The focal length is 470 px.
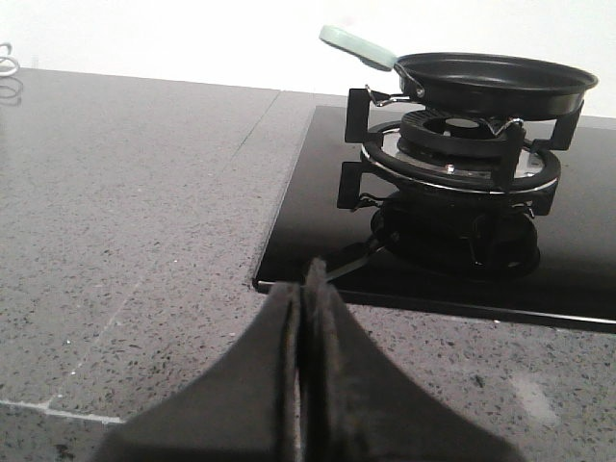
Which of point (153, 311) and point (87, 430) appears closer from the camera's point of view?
point (87, 430)

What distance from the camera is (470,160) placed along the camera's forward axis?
0.396 meters

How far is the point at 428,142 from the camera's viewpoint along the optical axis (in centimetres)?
40.7

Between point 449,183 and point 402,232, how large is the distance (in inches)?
3.34

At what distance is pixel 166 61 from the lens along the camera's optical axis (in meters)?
0.706

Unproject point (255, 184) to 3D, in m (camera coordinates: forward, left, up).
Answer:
(0.385, 0.044, 0.021)

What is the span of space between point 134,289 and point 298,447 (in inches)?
6.59

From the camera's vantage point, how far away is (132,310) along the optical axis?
234 millimetres

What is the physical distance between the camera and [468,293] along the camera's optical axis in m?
0.258

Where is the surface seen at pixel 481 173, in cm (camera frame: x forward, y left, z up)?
(38.7, -14.1, 2.9)

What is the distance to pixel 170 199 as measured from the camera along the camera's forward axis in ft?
1.146

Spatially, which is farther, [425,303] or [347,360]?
[425,303]

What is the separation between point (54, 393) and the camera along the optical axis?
187mm

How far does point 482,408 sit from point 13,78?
28.45 inches

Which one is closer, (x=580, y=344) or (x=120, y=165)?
(x=580, y=344)

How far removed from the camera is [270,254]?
0.283m

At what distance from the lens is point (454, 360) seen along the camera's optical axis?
216mm

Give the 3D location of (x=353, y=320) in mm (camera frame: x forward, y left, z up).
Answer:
(99, -9, -23)

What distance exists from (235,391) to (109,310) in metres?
0.187

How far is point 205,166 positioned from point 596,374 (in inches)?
12.49

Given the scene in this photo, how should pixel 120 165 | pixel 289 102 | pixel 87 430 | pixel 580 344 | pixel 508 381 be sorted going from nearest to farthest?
1. pixel 87 430
2. pixel 508 381
3. pixel 580 344
4. pixel 120 165
5. pixel 289 102

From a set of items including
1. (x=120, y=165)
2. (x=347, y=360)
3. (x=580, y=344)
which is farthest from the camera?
(x=120, y=165)

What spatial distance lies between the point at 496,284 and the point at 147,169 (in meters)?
0.284
